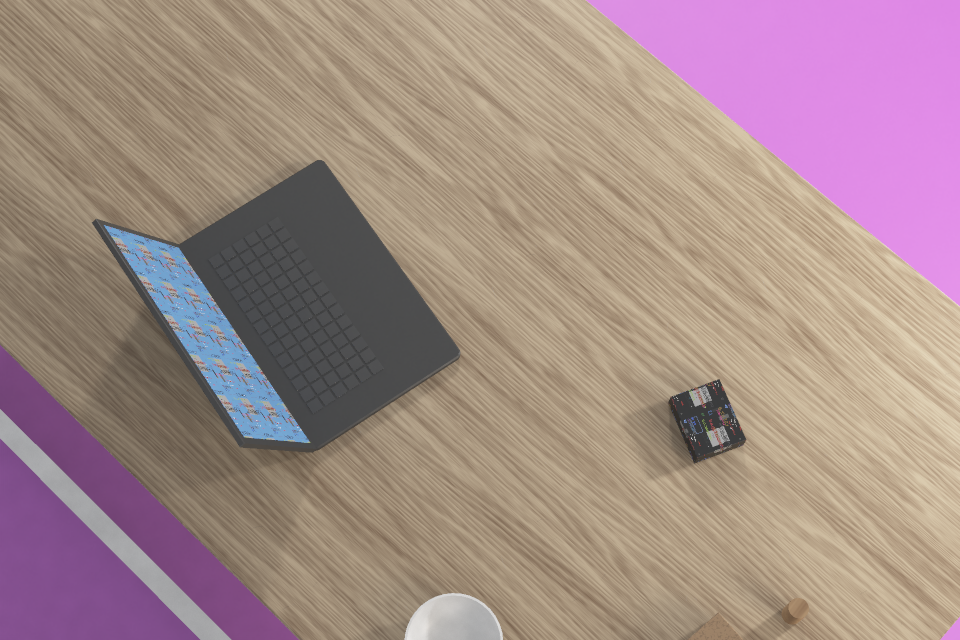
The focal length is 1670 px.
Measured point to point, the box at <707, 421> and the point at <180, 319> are 0.69 meters apart.
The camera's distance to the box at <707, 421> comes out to 2.17 meters.
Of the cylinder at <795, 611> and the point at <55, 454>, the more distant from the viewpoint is the point at <55, 454>.
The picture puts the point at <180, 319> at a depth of 2.07 meters.
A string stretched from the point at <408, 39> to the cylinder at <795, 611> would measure 0.96 meters.
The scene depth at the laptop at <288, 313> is 2.23 meters.
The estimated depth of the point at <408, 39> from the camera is 2.38 meters.
